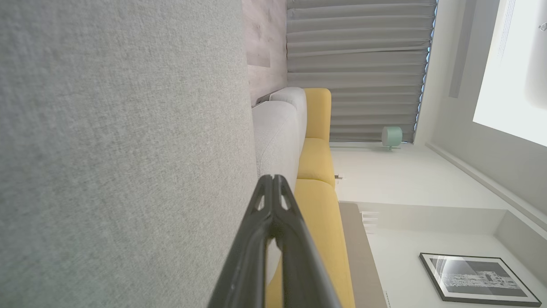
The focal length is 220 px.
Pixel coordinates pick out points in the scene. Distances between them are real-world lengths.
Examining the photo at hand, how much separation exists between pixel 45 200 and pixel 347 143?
385.2cm

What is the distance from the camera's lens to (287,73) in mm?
3517

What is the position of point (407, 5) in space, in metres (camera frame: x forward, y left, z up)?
(3.004, -1.830, 2.031)

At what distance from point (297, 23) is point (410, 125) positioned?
2.364 m

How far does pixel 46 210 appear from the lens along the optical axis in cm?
8.5

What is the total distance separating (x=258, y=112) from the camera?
113.7 centimetres

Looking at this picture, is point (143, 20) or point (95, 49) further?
point (143, 20)

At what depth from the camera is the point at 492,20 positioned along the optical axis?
2.359 metres

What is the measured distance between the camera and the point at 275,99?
175.8 cm

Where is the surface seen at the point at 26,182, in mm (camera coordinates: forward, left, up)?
(79, 96, -11)

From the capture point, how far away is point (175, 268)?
0.531 feet

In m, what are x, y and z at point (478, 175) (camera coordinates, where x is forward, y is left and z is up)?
(2.320, -2.234, -0.230)

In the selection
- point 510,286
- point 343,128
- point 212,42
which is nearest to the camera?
point 212,42

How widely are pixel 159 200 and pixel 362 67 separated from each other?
3.754 m

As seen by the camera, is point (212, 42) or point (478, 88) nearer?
point (212, 42)

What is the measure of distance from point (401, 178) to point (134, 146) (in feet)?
9.019

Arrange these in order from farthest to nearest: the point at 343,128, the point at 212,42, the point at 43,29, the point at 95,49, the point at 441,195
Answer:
the point at 343,128, the point at 441,195, the point at 212,42, the point at 95,49, the point at 43,29

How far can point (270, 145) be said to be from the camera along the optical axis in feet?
2.422

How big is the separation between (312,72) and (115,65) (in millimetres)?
3650

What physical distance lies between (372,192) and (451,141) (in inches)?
70.50

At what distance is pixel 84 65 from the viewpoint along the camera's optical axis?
10.0 centimetres

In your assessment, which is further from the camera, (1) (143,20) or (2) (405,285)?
(2) (405,285)

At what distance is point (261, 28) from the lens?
1865 mm
